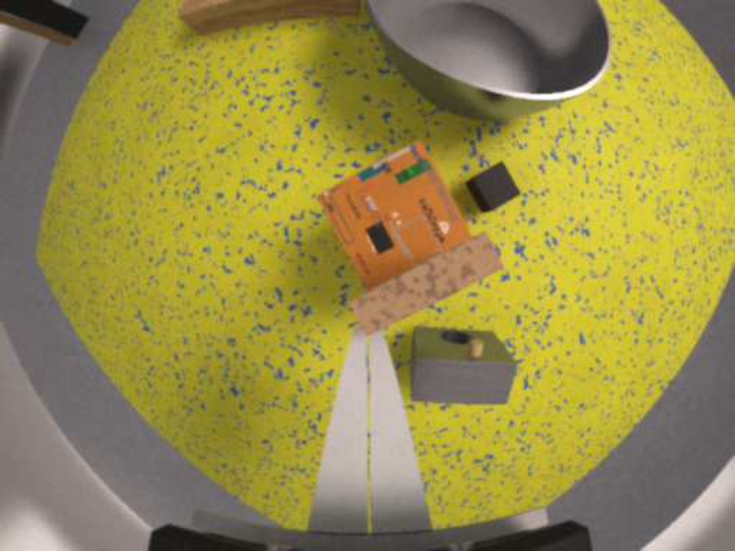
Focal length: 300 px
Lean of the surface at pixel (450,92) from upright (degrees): 6 deg
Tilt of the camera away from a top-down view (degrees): 12 deg
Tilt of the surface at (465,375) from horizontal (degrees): 0 deg
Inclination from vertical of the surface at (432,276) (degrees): 78 deg
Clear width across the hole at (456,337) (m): 0.031 m
